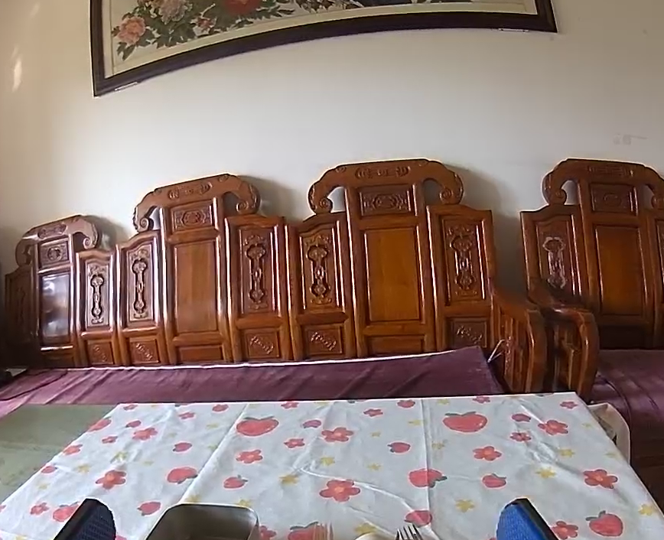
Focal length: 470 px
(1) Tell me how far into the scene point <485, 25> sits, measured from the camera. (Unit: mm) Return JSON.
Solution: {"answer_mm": 1495}
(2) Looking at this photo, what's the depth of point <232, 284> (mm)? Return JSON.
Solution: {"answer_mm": 1674}
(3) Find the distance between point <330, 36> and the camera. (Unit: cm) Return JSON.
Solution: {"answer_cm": 159}
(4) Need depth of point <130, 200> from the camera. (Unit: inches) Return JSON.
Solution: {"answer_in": 71}
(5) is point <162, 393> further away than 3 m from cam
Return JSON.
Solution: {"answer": false}
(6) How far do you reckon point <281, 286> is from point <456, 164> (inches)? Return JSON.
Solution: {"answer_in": 30}
